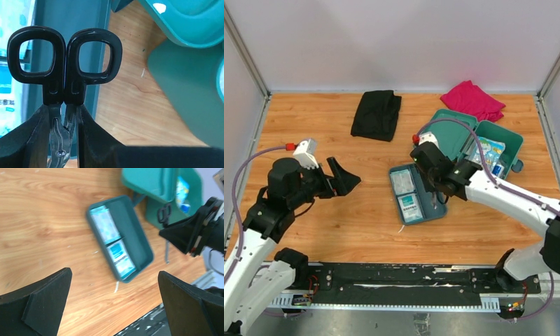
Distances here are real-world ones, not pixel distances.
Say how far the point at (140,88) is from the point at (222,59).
13.4 centimeters
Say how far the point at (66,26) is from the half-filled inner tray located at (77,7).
2.4 centimeters
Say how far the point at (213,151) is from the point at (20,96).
22.9 centimeters
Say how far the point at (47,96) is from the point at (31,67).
13.0 centimeters
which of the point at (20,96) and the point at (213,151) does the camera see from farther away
the point at (20,96)
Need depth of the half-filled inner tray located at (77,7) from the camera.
24.0 centimeters
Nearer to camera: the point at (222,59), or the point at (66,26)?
the point at (222,59)
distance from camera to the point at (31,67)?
23.3 centimeters
